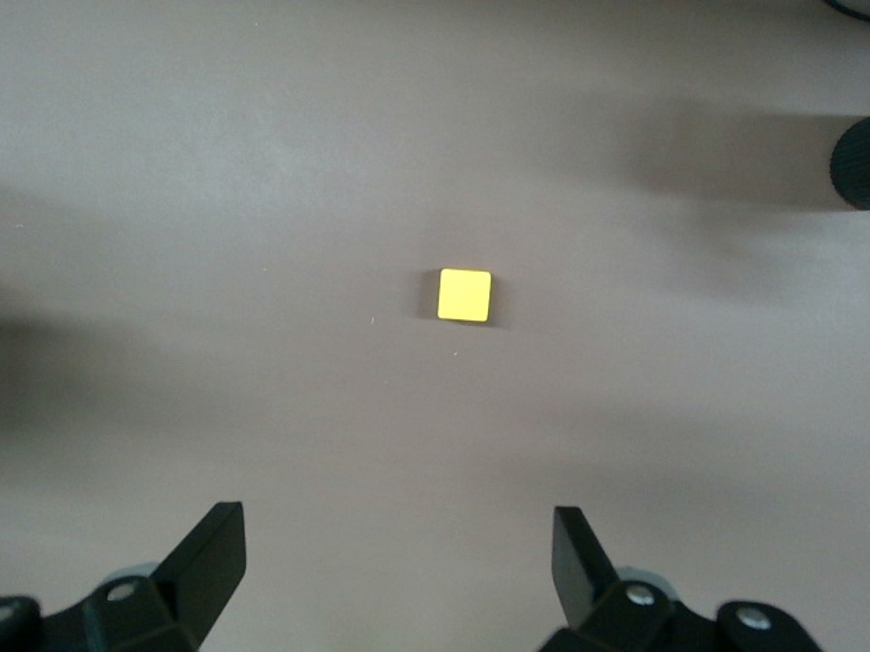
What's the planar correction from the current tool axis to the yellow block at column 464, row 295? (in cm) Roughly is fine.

Shift 4 cm right and 5 cm up.

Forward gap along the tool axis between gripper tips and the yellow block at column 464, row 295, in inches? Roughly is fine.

15 in.

